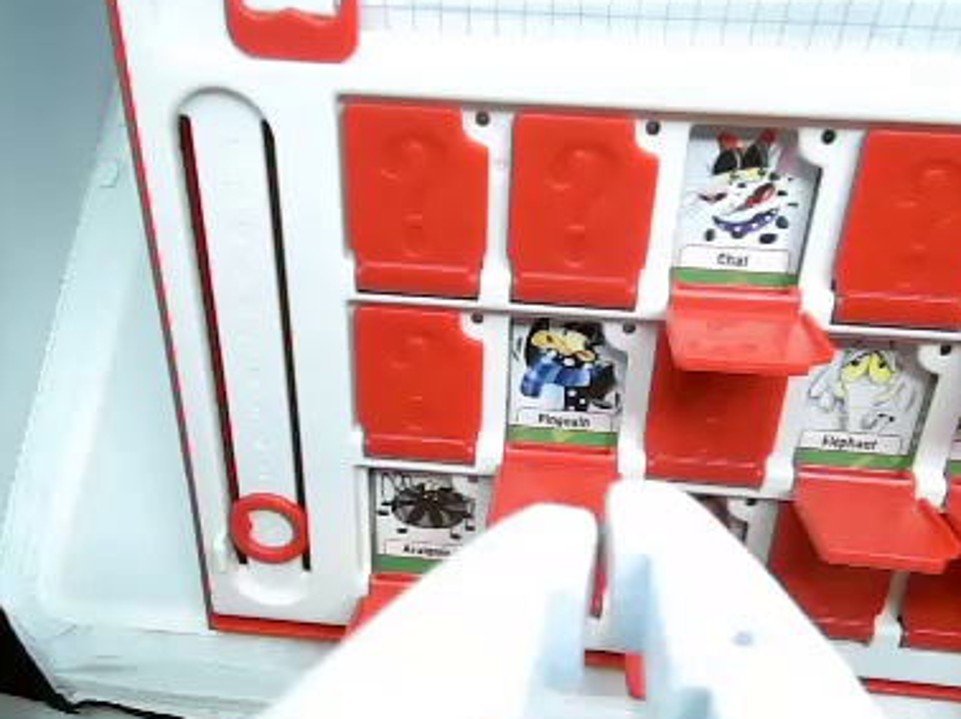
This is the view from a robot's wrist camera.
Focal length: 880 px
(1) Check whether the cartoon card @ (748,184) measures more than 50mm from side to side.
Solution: No
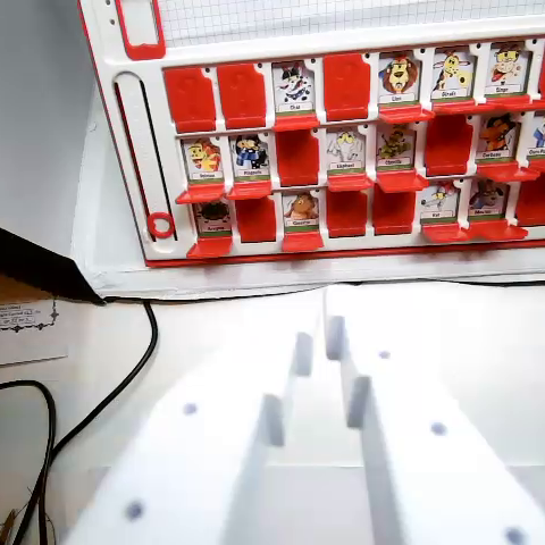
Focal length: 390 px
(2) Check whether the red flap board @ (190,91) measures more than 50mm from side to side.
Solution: No
